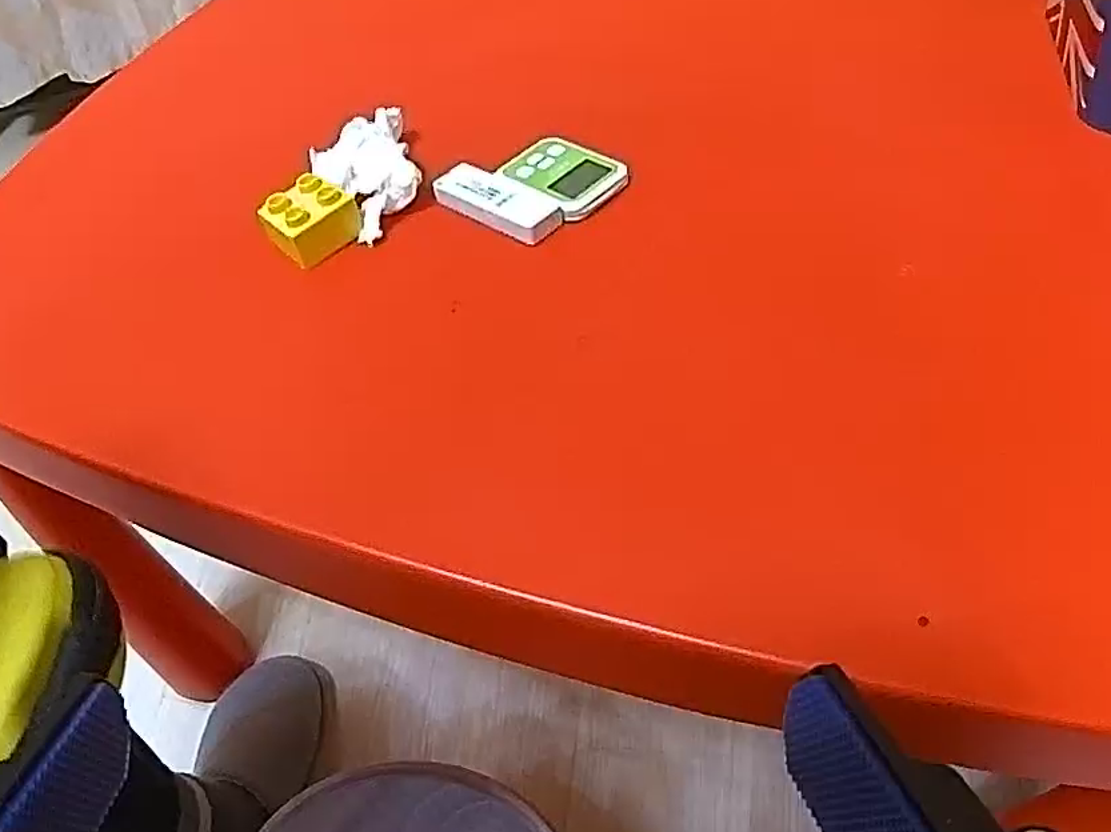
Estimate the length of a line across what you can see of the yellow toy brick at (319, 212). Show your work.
Real size: about 3.7 cm
Edges: (273, 242), (350, 193)
Size in the image = sqrt((350 - 273)^2 + (242 - 193)^2) = 91 px
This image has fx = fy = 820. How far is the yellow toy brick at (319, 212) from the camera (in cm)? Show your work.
Depth = focal length * real size / size in the image = 820 * 3.7 / 91 = 33.3 cm
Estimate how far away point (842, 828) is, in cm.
9.0
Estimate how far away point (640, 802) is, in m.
0.61
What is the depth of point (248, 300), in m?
0.32
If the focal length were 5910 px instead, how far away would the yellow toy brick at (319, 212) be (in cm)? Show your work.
Depth = focal length * real size / size in the image = 5910 * 3.7 / 91 = 240.3 cm
